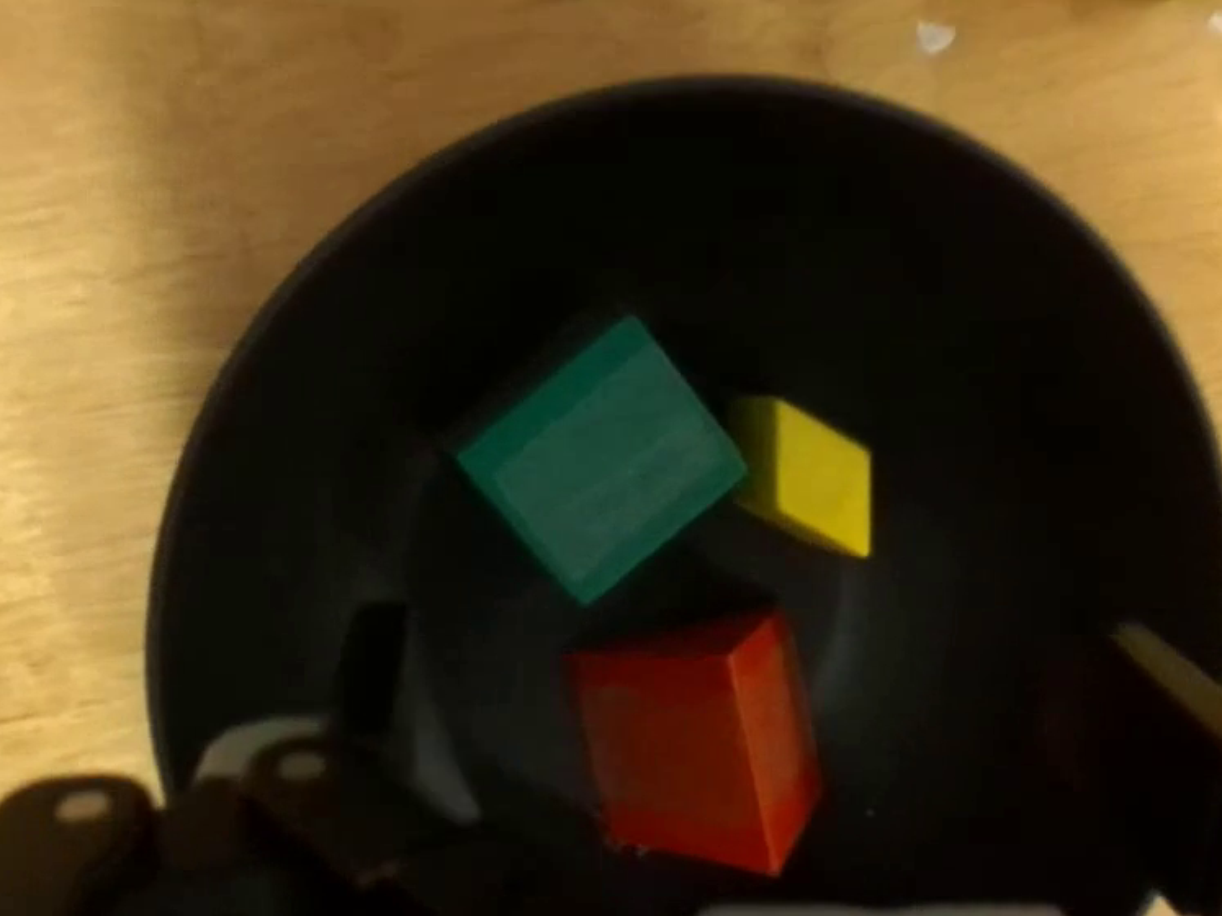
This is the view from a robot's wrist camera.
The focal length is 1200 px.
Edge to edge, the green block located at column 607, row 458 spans 39 millimeters.
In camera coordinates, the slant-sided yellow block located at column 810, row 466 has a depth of 220 millimeters.
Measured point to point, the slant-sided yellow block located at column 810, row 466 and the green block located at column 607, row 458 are 40 millimeters apart.
